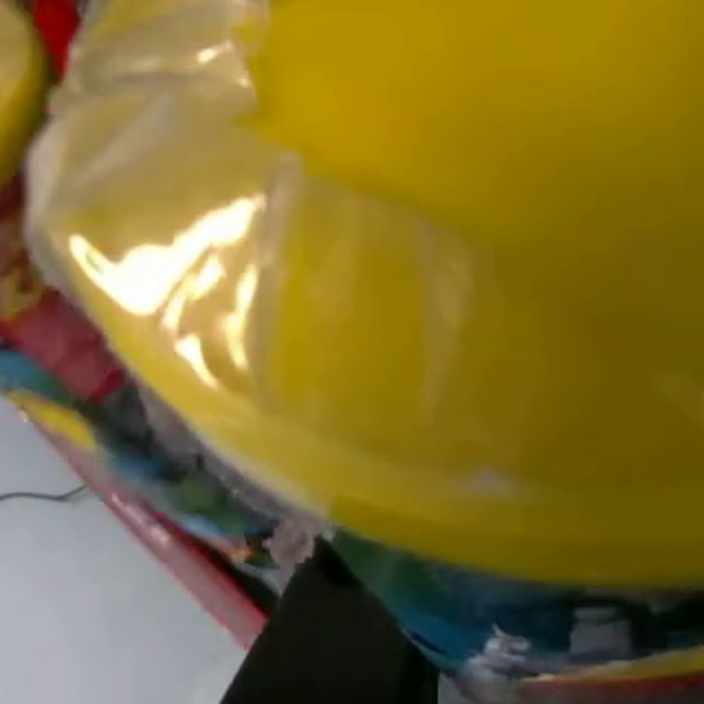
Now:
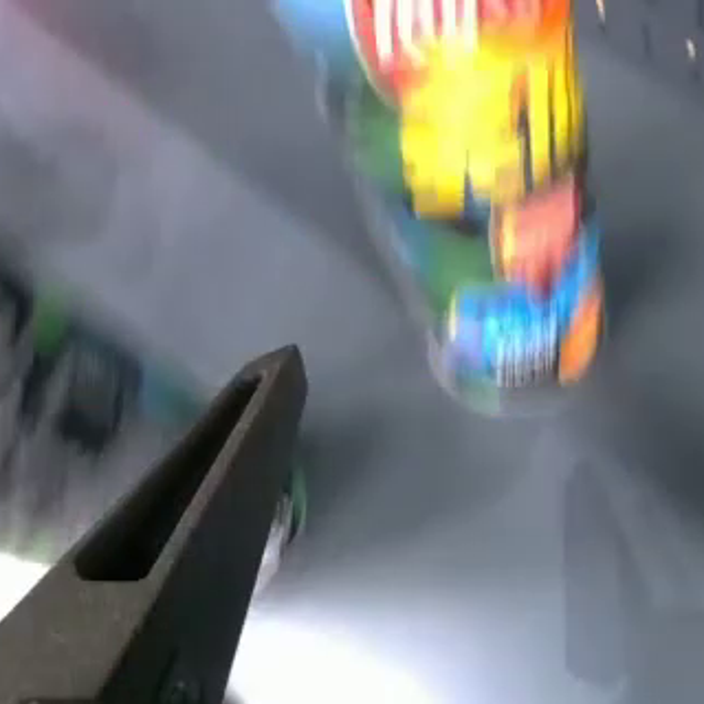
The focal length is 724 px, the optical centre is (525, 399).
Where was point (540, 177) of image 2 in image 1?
moved
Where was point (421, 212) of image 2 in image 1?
moved
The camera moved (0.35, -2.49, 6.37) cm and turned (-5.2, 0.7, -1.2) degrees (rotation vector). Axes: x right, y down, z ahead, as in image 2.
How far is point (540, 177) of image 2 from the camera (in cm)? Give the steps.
In image 1: it moved, so can't triangulate
Depth by eye ≈ 16.3 cm
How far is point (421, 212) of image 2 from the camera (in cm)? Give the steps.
In image 1: it moved, so can't triangulate
Depth by eye ≈ 16.7 cm
